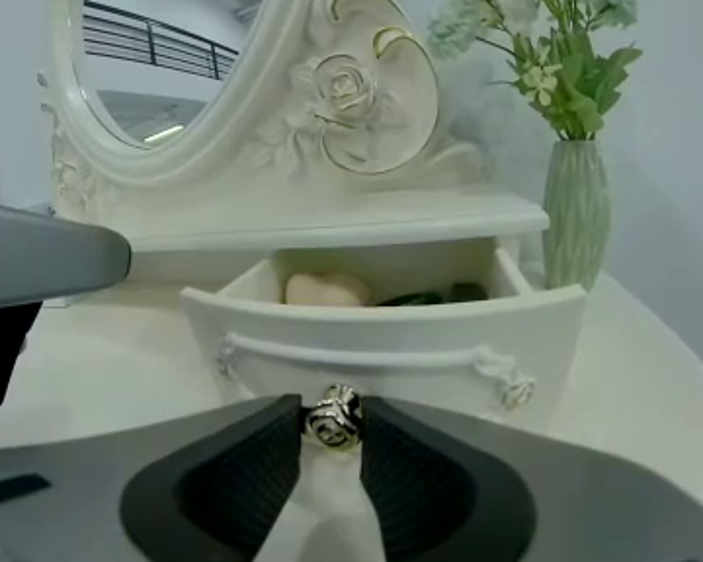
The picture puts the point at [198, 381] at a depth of 0.192 metres.
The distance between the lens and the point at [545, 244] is 0.215 metres.
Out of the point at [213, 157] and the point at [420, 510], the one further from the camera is the point at [213, 157].
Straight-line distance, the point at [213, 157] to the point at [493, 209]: 0.280 metres.
